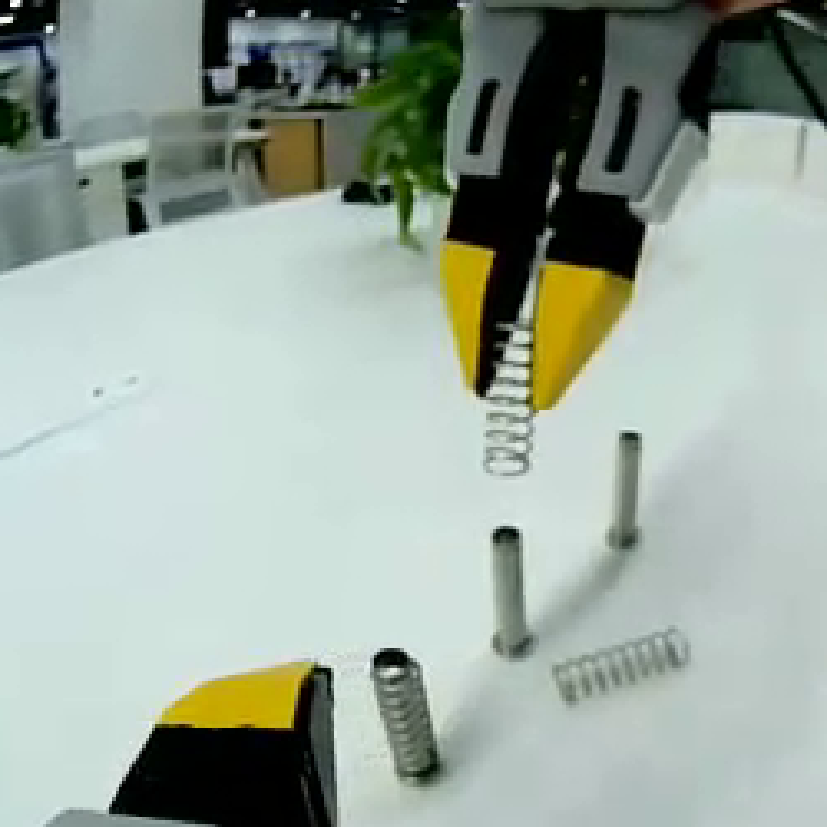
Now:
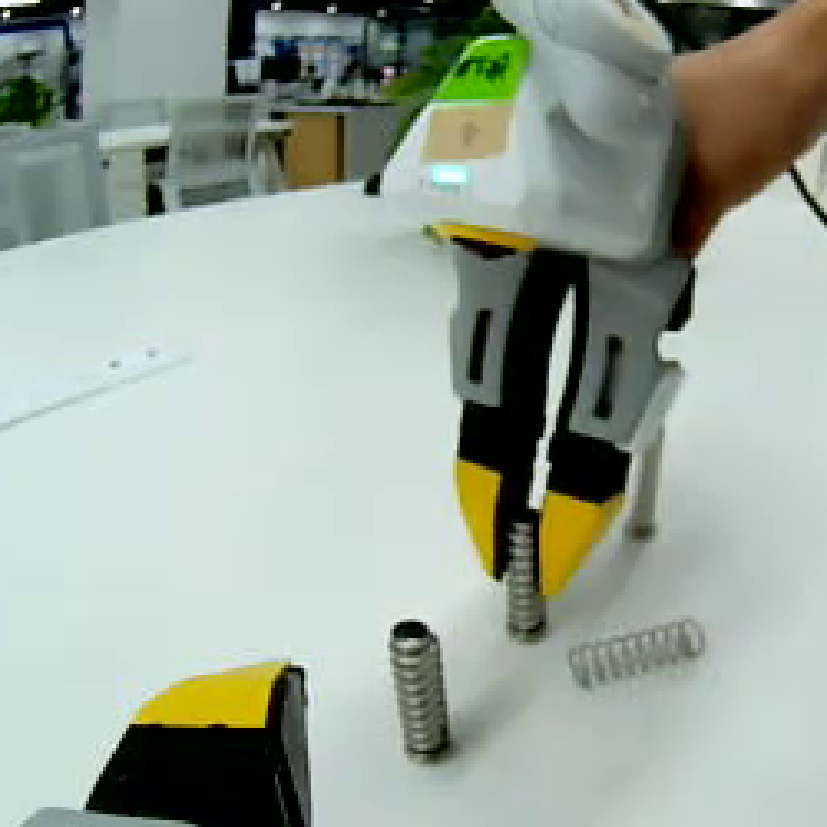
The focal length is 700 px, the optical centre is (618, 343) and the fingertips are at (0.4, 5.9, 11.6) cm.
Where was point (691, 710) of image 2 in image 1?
[678, 718]
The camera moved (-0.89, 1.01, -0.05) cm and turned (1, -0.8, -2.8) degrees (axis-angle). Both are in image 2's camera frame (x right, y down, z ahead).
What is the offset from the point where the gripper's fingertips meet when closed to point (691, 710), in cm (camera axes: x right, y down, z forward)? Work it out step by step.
In image 1: (678, 718)
Lens distortion: too large to triangulate
Depth ≈ 23.5 cm
Right of the camera ≈ 2.7 cm
Down from the camera ≈ 13.7 cm
From the fingertips = (right, down, depth) − fingertips = (2.7, 13.7, 23.5) − (0.4, 5.9, 11.6) = (2.3, 7.8, 11.9) cm
Is that point where the fingertips would close? no
